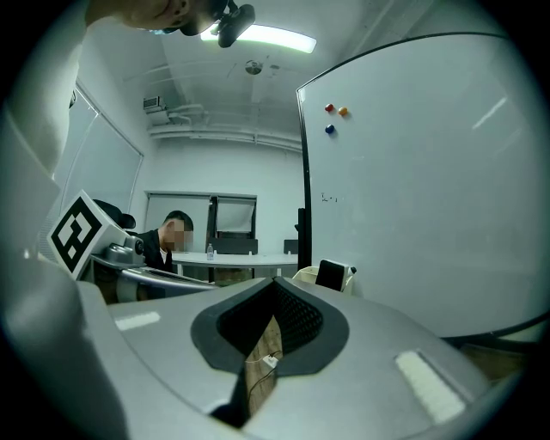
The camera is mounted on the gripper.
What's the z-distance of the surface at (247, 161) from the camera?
2.29 meters

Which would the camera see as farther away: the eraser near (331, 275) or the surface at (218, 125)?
The surface at (218, 125)

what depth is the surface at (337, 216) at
0.31 meters

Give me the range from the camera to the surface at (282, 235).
2.30 meters

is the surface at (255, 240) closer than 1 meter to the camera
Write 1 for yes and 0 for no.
0

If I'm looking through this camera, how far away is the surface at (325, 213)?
0.33 meters

